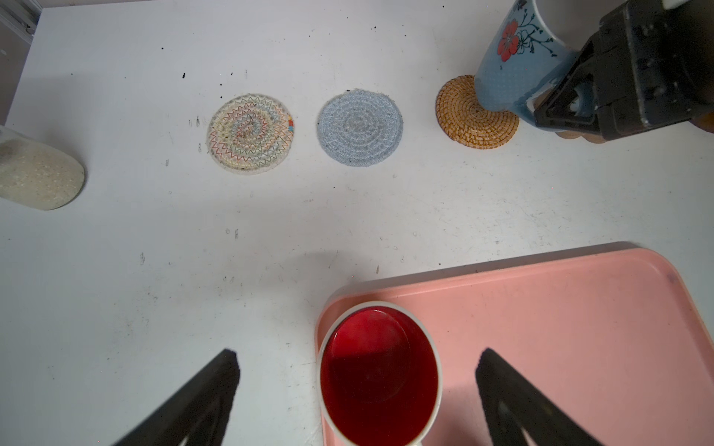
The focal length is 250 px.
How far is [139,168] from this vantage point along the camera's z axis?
296 millimetres

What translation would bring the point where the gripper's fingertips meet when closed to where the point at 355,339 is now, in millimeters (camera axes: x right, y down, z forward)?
(0, 57, 143)

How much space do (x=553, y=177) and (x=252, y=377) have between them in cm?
39.4

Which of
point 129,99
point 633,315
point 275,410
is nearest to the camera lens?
point 275,410

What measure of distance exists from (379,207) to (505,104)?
17.0 centimetres

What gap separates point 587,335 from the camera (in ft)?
0.825

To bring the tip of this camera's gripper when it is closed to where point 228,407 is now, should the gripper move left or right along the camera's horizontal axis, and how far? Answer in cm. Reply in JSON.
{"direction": "left", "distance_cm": 4.6}

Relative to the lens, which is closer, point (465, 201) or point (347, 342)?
point (347, 342)

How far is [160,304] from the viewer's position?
25.3cm

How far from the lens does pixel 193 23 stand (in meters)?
0.366

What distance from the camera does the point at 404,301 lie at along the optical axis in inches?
10.09

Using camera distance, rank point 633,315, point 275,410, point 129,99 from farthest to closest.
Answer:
point 129,99, point 633,315, point 275,410

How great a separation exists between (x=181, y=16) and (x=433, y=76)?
1.240 ft

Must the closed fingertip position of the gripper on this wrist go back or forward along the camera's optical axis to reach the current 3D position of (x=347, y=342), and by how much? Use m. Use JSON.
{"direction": "forward", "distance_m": 0.143}

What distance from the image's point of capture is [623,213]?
0.295 metres

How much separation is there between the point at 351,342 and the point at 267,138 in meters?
0.237

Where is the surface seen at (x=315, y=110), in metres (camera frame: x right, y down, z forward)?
(-0.051, -0.131, 0.326)

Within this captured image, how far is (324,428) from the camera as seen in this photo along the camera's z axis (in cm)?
22.1

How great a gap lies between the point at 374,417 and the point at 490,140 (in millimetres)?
308

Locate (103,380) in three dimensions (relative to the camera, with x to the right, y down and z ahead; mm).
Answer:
(-234, 142, 232)

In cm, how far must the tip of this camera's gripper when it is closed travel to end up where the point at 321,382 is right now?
9.2

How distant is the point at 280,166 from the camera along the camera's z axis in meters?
0.302

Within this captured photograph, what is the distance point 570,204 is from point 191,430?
1.257ft

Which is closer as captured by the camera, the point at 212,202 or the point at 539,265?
the point at 539,265

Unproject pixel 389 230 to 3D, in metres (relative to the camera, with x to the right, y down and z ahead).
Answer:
(0.039, 0.013, 0.281)

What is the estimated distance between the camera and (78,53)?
345mm

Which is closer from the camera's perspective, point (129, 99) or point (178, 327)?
point (178, 327)
